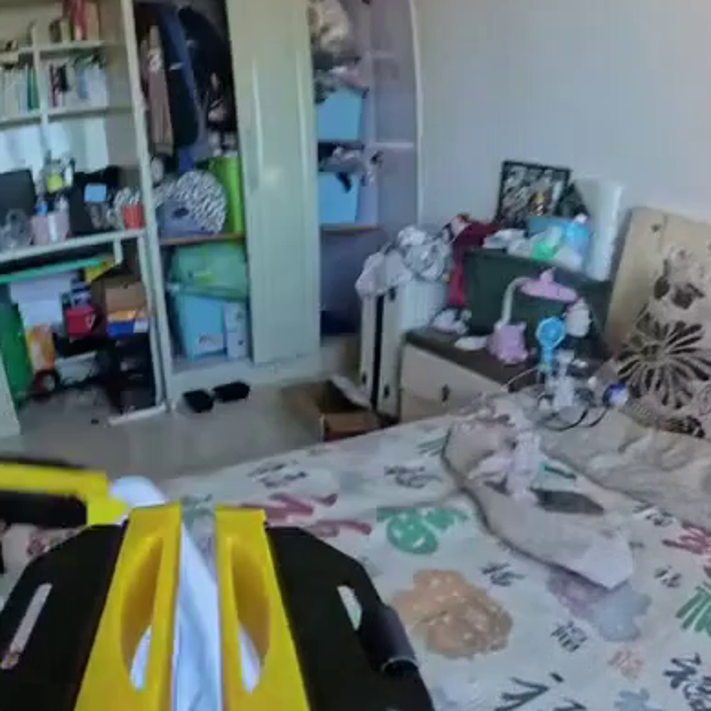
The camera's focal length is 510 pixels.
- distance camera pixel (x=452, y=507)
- Approx. 3.3 ft.
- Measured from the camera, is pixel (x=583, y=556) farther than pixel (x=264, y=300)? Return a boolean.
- False
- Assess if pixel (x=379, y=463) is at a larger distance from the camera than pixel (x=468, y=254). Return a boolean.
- False
